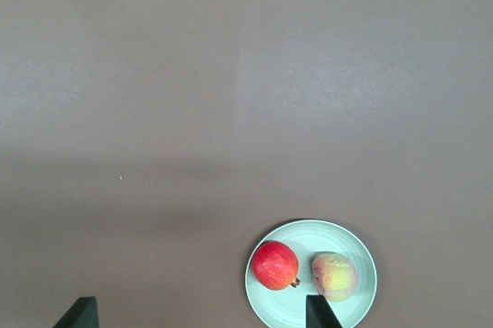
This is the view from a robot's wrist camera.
Operator: Could you tell me how far to the left or right the red fruit is from the fingers, in millimeters? No need to be exact. Write numbers in words.
Robot: right by ninety-three millimetres
Operator: How much more must the gripper move forward for its fingers to be level with the red fruit, in millimeters? No need to be exact. Write numbers in words.
Robot: three hundred eighty-nine millimetres
